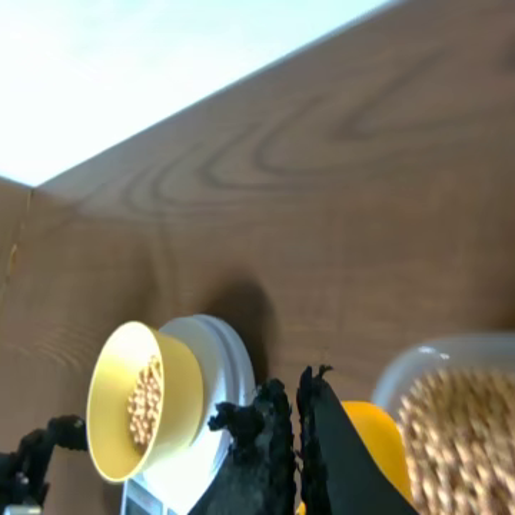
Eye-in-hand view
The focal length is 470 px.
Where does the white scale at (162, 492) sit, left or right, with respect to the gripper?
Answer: left
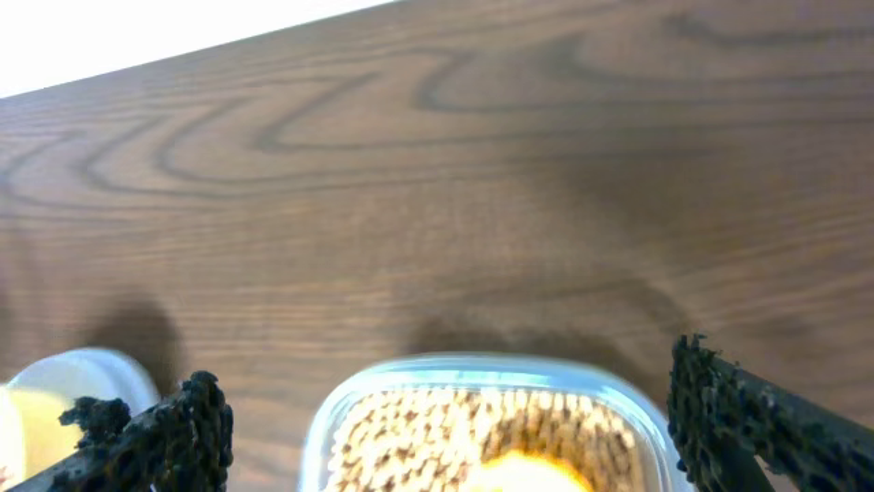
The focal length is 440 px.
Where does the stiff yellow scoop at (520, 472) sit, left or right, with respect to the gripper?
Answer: right
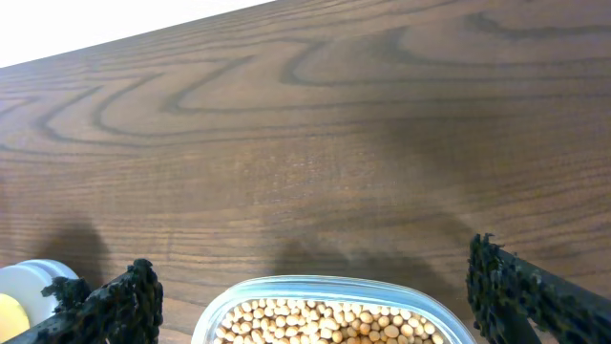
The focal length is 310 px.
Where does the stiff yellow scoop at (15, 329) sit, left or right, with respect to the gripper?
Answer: left
